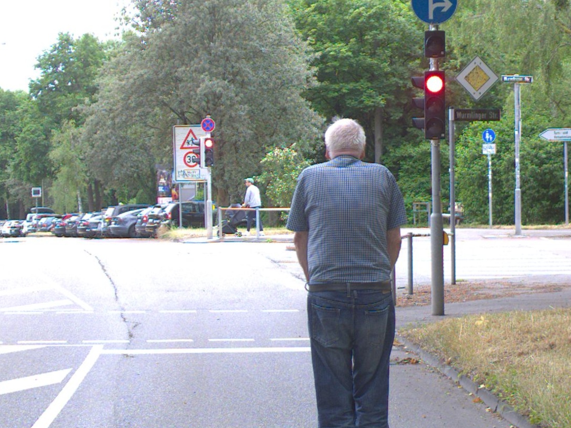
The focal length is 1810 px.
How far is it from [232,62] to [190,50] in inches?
146

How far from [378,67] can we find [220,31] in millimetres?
11656

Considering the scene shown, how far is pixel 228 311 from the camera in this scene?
979 inches

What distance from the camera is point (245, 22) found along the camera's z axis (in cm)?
6144

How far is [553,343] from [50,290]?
14887 mm

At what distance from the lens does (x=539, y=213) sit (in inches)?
2212

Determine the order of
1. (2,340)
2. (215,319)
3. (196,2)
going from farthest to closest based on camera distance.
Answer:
(196,2)
(215,319)
(2,340)

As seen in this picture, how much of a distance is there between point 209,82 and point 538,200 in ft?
42.0

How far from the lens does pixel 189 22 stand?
211 feet

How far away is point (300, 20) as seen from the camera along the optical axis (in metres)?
66.3

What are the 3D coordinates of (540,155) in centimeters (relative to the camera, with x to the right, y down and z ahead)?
(770, -176, 5447)

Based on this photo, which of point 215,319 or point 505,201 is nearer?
point 215,319

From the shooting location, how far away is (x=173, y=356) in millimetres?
18290

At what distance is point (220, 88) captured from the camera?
60972mm

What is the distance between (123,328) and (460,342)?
20.9 ft

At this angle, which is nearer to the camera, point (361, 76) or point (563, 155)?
point (563, 155)

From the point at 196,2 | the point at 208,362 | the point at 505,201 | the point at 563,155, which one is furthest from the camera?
the point at 196,2

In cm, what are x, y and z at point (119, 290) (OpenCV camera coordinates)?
(-268, 123, 2929)

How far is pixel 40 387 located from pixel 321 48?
51.7m

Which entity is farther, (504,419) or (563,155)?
(563,155)

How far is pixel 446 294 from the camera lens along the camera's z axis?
27862 millimetres

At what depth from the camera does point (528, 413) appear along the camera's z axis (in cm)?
1237

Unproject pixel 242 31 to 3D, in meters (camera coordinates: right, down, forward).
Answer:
(-1.47, -6.22, 62.40)
